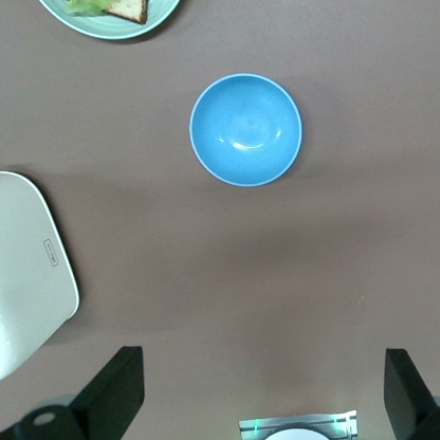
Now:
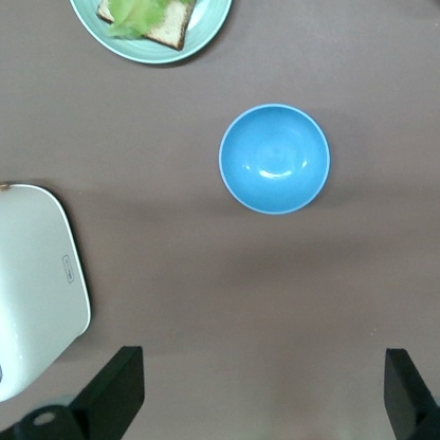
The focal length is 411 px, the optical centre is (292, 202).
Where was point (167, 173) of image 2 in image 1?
[142, 152]
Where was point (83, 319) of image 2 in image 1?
[71, 302]
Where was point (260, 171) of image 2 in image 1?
[234, 144]
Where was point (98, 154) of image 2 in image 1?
[72, 137]
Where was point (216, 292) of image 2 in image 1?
[201, 268]
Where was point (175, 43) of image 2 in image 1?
[137, 17]
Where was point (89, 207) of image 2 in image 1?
[67, 191]
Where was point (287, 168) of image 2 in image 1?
[261, 139]
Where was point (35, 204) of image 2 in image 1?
[12, 191]
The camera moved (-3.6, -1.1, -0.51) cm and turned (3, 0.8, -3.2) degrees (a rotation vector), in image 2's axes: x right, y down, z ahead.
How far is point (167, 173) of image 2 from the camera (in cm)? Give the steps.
In image 1: (142, 152)
Lens distortion: small
Without the rotation = (142, 152) rotated by (-3, -0.8, 3.2) degrees = (139, 165)
Disparity in x = 139 − 167 = -28 px
Pixels from centre = 139 − 292 = -153 px
Depth = (focal length × move right − pixels from centre × move ahead) / disparity = (411 × (-3.6) − (-153) × (-0.51)) / (-28) = (-1479.6 − 78.03) / (-28) = -1557.63 / (-28) = 55.6 cm
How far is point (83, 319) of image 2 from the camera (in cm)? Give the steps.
In image 1: (71, 302)
Lens distortion: small
Without the rotation = (71, 302) rotated by (-3, -0.8, 3.2) degrees = (55, 313)
Disparity in x = 55 − 83 = -28 px
Pixels from centre = 55 − 292 = -237 px
Depth = (focal length × move right − pixels from centre × move ahead) / disparity = (411 × (-3.6) − (-237) × (-0.51)) / (-28) = (-1479.6 − 120.87) / (-28) = -1600.47 / (-28) = 57.2 cm
